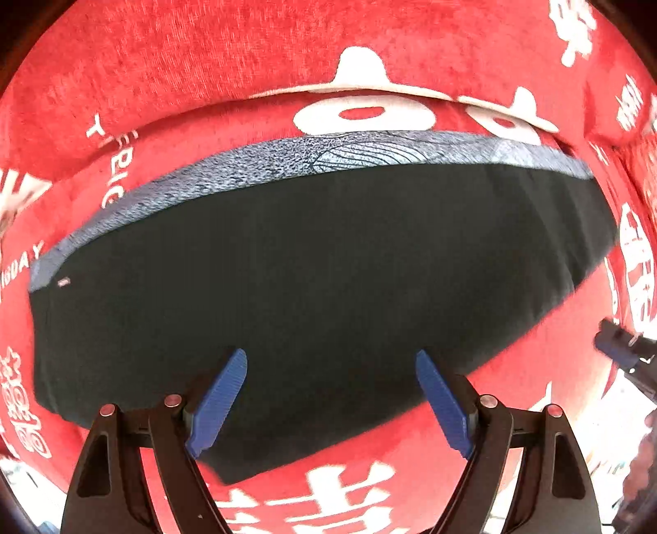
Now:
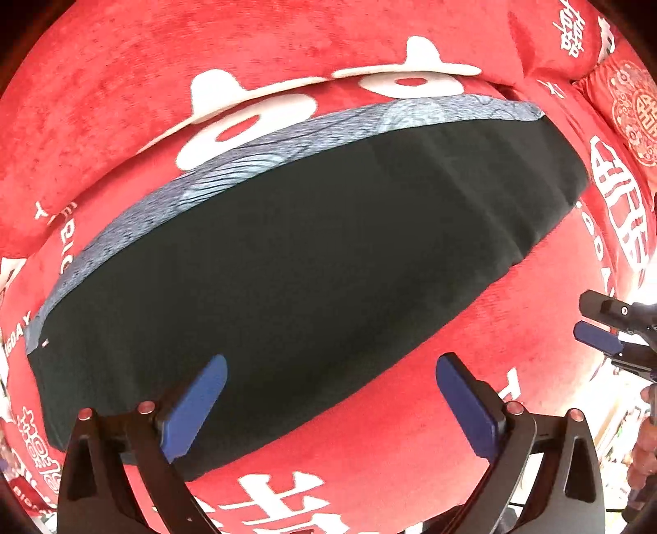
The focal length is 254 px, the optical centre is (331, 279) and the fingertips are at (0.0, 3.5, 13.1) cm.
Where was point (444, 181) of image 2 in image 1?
[534, 216]
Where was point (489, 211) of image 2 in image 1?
[559, 249]
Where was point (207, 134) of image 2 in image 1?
[330, 107]
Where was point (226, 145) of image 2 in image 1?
[354, 125]
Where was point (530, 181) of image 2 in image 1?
[580, 230]
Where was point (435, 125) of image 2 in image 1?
[527, 169]
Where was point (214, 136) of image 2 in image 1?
[337, 111]
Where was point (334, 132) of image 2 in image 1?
[462, 150]
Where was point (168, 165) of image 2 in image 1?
[280, 123]
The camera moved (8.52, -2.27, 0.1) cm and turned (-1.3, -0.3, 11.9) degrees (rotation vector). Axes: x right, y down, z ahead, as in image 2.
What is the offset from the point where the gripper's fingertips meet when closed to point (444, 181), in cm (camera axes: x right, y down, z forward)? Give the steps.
Match in image 1: (534, 216)
Lens distortion: too large to triangulate
Estimated depth ≈ 17.0 cm
Right of the camera ≈ 8.7 cm
Down from the camera ≈ -7.5 cm
From the fingertips = (right, down, depth) - fingertips = (8.7, -7.5, 17.0) - (0.0, 3.5, 13.1) = (8.7, -11.0, 3.9) cm
Would closing now pinch that exact spot? no
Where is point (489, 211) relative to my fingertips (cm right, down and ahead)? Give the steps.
Match in image 1: (559, 249)
Lens distortion: too large to triangulate
Estimated depth ≈ 16.5 cm
Right of the camera ≈ 12.3 cm
Down from the camera ≈ -5.3 cm
From the fingertips = (right, down, depth) - fingertips = (12.3, -5.3, 16.5) - (0.0, 3.5, 13.1) = (12.3, -8.8, 3.4) cm
Would closing now pinch that exact spot? no
